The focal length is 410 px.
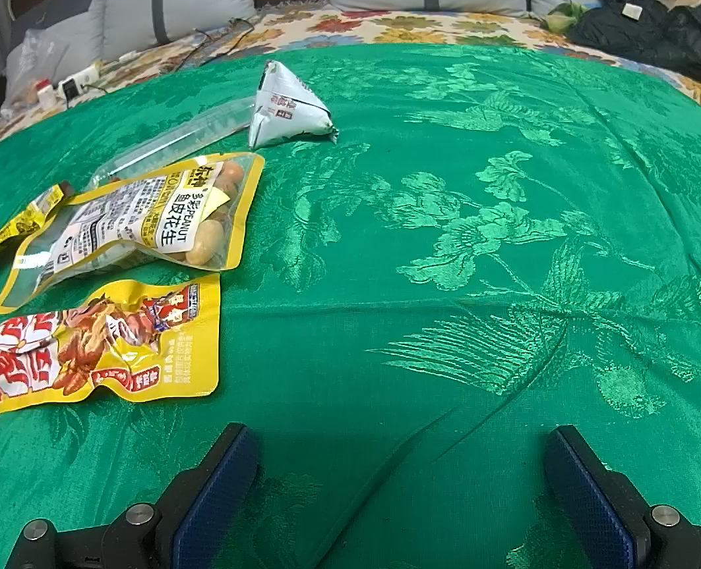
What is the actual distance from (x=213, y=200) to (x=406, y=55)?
0.30 metres

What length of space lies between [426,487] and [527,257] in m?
0.10

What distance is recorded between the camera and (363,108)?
0.890 feet

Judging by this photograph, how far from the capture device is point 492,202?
0.605ft

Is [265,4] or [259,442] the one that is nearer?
[259,442]

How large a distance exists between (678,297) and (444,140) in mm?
156

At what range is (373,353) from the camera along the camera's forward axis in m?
0.14

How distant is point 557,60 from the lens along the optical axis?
36.2cm

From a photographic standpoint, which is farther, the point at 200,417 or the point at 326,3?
the point at 326,3

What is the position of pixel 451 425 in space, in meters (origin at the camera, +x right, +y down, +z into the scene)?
(0.030, 0.042, 0.114)

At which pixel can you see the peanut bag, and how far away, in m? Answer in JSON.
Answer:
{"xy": [144, 228], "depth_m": 0.162}

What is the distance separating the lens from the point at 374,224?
0.18 metres

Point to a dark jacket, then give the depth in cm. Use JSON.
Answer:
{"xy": [672, 24], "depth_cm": 62.2}

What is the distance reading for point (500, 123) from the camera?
0.802 feet

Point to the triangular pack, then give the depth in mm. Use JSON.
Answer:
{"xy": [289, 109], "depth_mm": 227}

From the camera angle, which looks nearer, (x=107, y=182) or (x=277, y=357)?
(x=277, y=357)

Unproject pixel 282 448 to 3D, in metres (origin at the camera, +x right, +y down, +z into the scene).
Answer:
(-0.021, 0.049, 0.115)

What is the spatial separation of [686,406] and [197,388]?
16.9 centimetres

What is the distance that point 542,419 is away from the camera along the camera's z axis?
11.1 centimetres

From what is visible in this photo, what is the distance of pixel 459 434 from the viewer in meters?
0.11

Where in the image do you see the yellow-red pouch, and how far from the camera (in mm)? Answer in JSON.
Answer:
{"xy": [91, 346], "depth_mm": 126}
